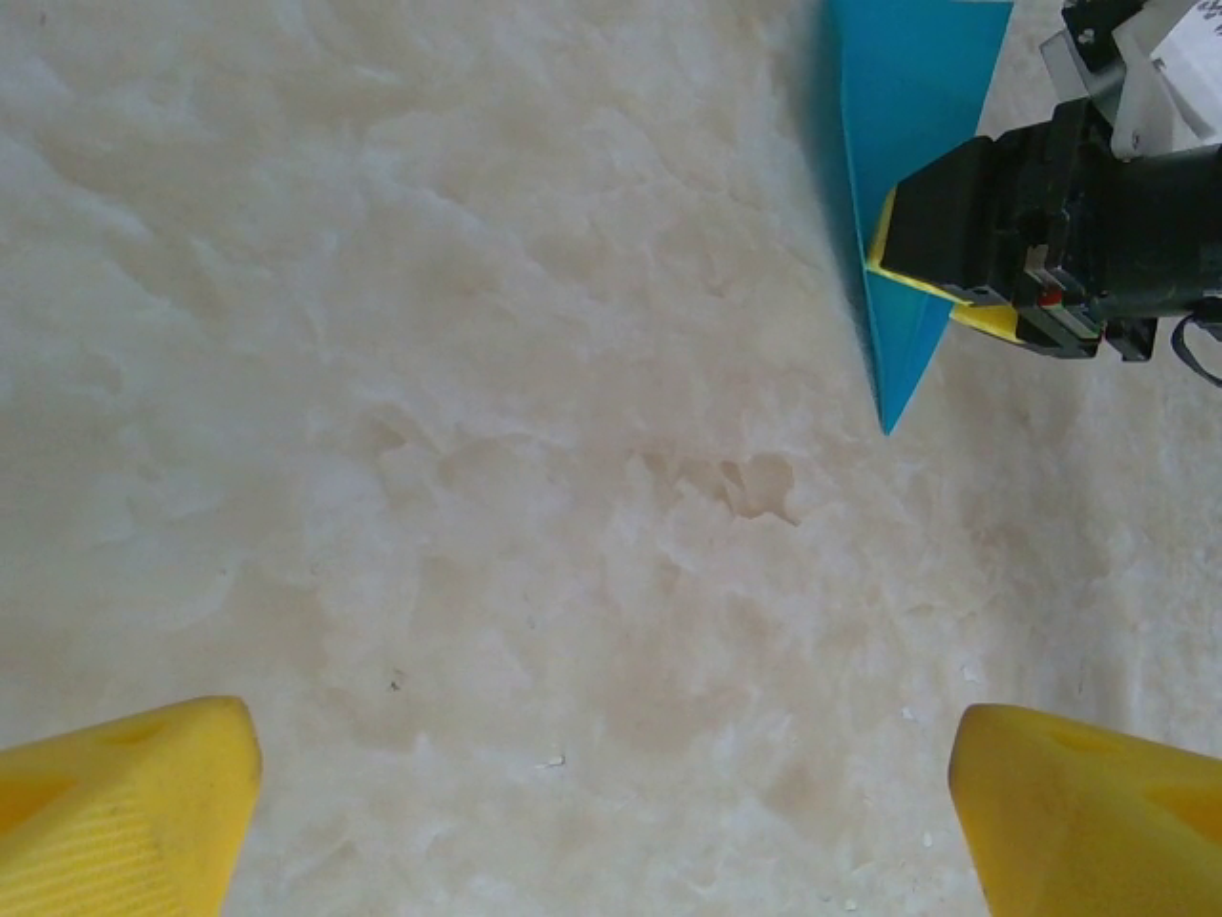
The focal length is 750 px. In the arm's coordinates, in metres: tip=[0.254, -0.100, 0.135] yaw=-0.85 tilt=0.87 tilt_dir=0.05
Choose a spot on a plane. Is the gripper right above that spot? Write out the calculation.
Plane: pixel (917, 115)
Going straight down, the gripper lands at: (317, 669)
Error right in the image ≈ 0.236 m
Error up in the image ≈ 0.236 m
Image right, in the arm's axes = (cos(yaw), sin(yaw)) = (cos(-0.85), sin(-0.85)) = (0.660, -0.751)
Image up, in the arm's axes = (-sin(yaw), cos(yaw)) = (0.751, 0.660)
Move = error right × image right + error up × image up = 0.236 × (0.660, -0.751) + 0.236 × (0.751, 0.660) = (0.333, -0.021) m
Goal = tip + move = (0.254, -0.100) + (0.333, -0.021) = (0.587, -0.121) m
Length of the move = √(0.333² + (-0.021)²) = 0.334 m
Lined up (within 0.02 m)? 0.334 ≥ 0.02, so no
